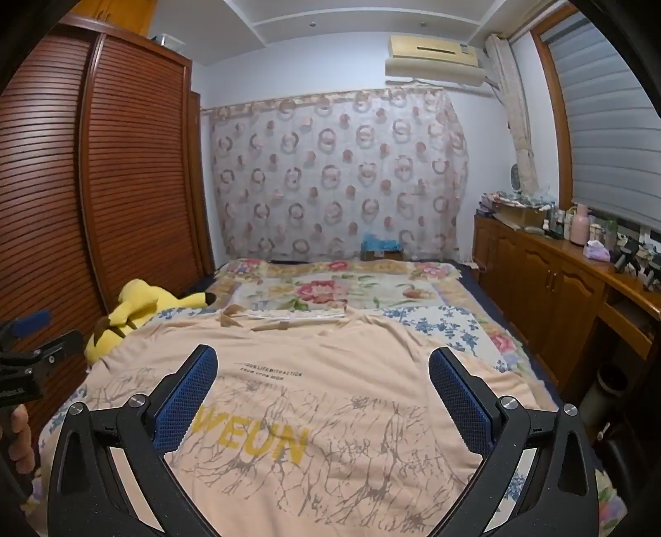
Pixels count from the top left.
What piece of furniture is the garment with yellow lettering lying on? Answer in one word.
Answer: Bed
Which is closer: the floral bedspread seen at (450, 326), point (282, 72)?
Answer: The floral bedspread seen at (450, 326) is nearer the lens.
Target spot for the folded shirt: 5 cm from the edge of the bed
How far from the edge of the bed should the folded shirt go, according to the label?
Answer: 5 cm
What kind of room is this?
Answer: A bedroom
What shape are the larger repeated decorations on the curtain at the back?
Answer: Rings
